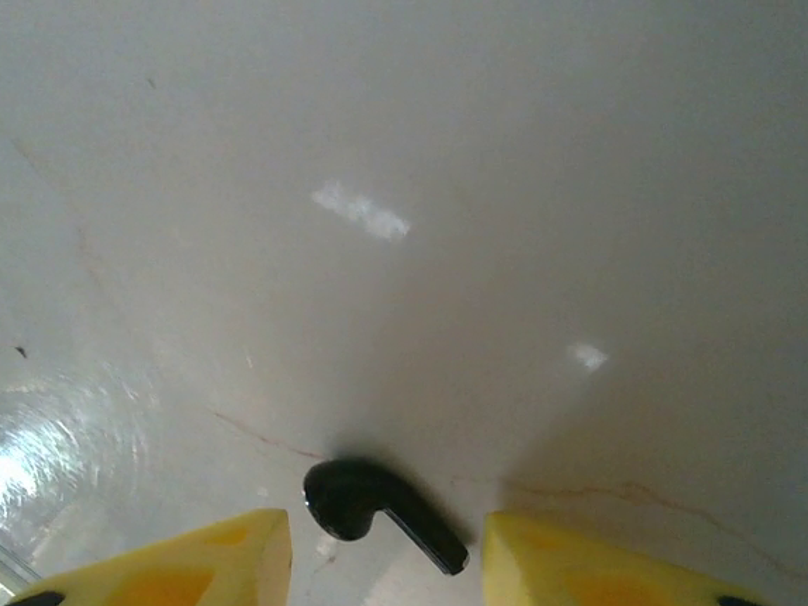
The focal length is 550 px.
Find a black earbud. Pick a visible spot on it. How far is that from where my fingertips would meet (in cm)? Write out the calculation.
Where the fingertips would meet: at (386, 535), depth ≈ 9.4 cm
Black earbud: at (345, 491), depth ≈ 9.8 cm
Forward = object depth - fingertip depth = 9.8 - 9.4 = 0.4 cm
Right of the fingertips ≈ -0.7 cm
Down from the fingertips ≈ -0.6 cm
Total distance = √(forward² + right² + down²) = √(0.4² + (-0.7)² + (-0.6)²) = 1.0 cm
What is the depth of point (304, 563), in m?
0.137
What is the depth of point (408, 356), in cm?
8.5
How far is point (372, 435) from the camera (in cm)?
9.8
